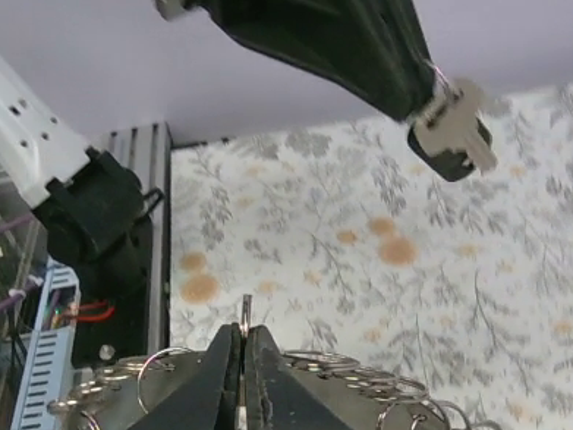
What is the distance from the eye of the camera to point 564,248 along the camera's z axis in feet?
1.851

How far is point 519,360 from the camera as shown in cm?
47.7

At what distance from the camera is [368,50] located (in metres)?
0.178

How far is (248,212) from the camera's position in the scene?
65.0 centimetres

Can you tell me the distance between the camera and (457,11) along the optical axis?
761 millimetres

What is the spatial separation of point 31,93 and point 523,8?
0.615 metres

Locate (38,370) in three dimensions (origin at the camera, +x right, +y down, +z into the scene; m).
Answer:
(-0.231, 0.144, 0.510)

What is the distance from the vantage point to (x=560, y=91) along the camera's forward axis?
76.4 centimetres

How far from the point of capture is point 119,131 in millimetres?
802

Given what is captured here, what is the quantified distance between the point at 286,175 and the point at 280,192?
0.111 ft

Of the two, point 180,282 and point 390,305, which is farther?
point 180,282

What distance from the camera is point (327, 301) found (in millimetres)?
542

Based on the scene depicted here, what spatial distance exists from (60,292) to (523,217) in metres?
0.485

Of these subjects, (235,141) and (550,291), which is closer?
(550,291)

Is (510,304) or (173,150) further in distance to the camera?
(173,150)

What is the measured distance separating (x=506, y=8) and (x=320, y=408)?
2.580ft

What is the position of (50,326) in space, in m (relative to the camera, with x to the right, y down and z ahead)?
(-0.235, 0.110, 0.549)
